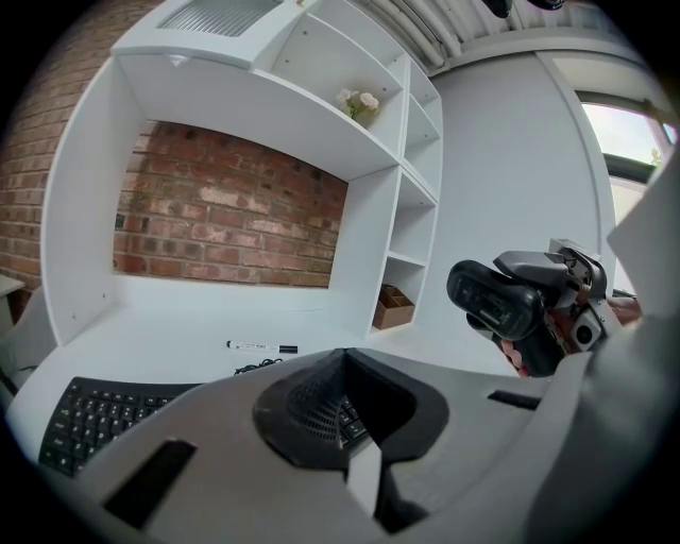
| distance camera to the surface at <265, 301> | 18.8 inches |
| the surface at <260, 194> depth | 18.5 inches |
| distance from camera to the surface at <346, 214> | 22.0 inches |
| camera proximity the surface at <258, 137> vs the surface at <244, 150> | the surface at <258, 137> |
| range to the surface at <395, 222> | 27.6 inches |
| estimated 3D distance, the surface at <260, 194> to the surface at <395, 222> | 22.3 inches |
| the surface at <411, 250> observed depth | 24.8 inches |
